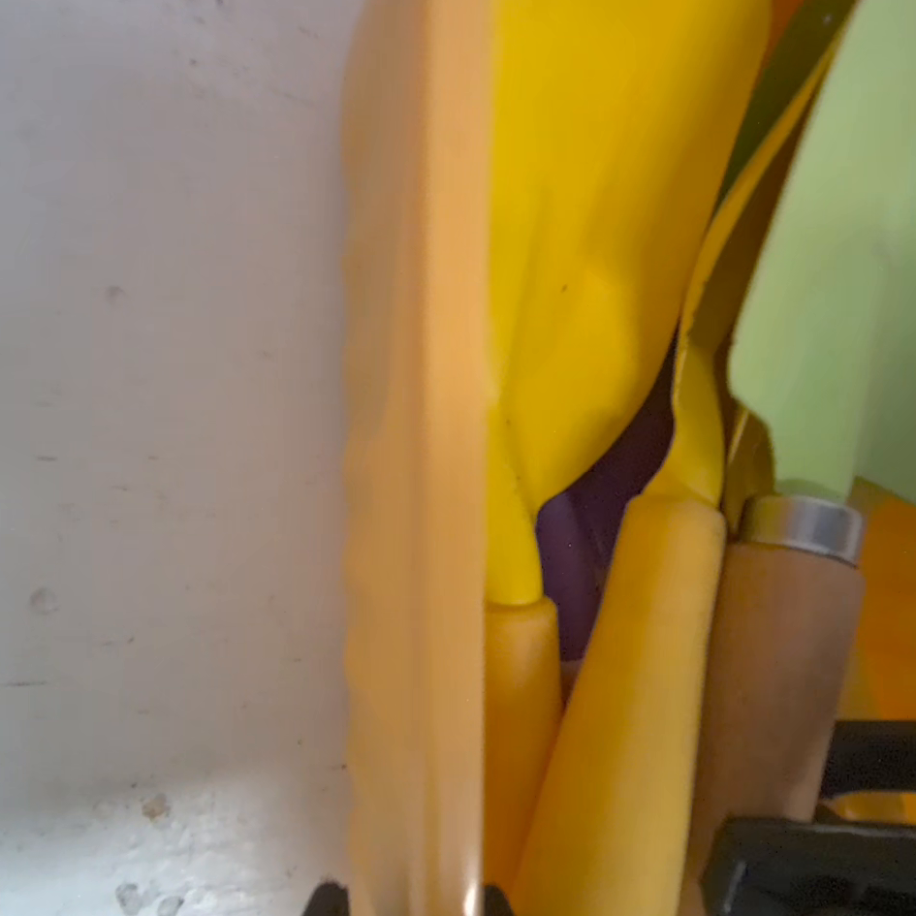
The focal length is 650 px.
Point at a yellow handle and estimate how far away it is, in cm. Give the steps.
Location: (604, 854)
Endpoints: (539, 799), (687, 820)
Size in the image = √((687 − 539)² + (820 − 799)²) = 149 px
Real size ≈ 2.5 cm
Distance from the camera = focal length × real size ÷ size in the image = 650 × 2.5 ÷ 149 = 10.9 cm
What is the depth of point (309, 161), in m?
0.11
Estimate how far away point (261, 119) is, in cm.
10.8
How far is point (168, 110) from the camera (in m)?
0.10
